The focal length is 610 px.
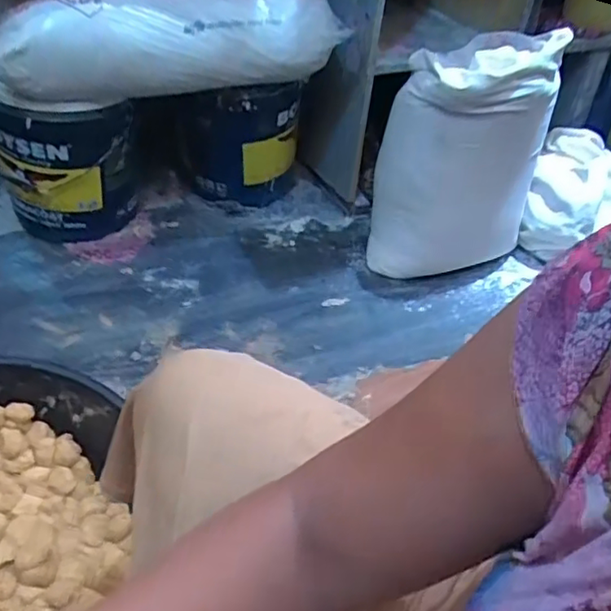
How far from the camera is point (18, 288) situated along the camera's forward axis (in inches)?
46.24

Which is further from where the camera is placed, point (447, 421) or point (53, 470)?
point (53, 470)

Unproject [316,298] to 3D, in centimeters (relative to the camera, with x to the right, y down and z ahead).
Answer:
(2.2, -1.4, 122.0)

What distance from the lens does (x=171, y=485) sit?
0.465m

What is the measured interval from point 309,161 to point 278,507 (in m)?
1.114

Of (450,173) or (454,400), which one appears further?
(450,173)

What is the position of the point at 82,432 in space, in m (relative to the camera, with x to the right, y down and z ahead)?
(-0.319, 0.183, 0.876)

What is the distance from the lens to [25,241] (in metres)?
1.274

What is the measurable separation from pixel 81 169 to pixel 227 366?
0.771m

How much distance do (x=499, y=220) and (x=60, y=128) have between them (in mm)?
861

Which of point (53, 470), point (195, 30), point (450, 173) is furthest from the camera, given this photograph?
point (450, 173)

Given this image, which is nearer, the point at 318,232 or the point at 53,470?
the point at 53,470

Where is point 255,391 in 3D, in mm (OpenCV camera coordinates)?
(-42, 73, 517)

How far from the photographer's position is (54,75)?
1.084 meters

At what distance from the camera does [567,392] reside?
23.6cm

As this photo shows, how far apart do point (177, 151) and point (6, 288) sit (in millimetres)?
457

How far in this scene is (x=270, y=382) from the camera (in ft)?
1.735

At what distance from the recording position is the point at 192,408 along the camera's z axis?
48.9cm

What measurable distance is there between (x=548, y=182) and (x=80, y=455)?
98.7 cm

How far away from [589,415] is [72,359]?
1.037m

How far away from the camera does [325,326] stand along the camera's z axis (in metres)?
1.168

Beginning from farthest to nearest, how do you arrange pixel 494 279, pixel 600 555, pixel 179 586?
1. pixel 494 279
2. pixel 179 586
3. pixel 600 555

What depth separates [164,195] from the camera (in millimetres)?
1421
